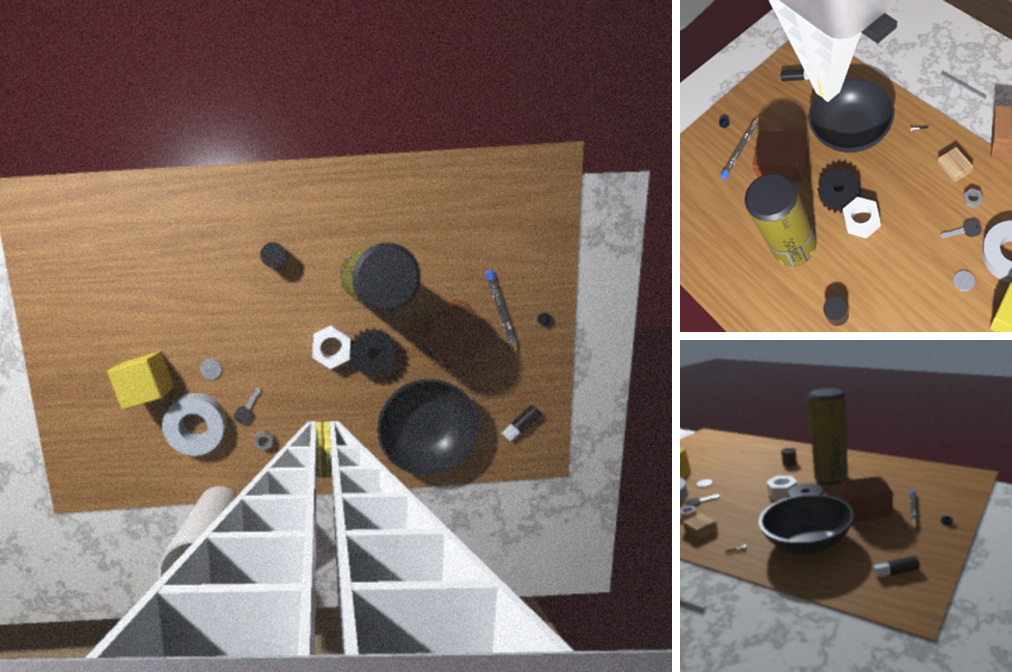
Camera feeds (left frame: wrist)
Input: if the hand moves 40 cm straight ahead, does it still fall short of the bowl
Yes or no?
Output: No.
Input: Could you tell me how far to the left or right the can is from the fingers?
Output: 4.5 cm to the right.
Input: Is the closest approach of the TCP's axis to the nut at (336,358) within 3 cm? Yes or no?
Output: No.
Input: Sideways distance, fingertips to the coin at (210,369)?
Output: 12.1 cm to the left.
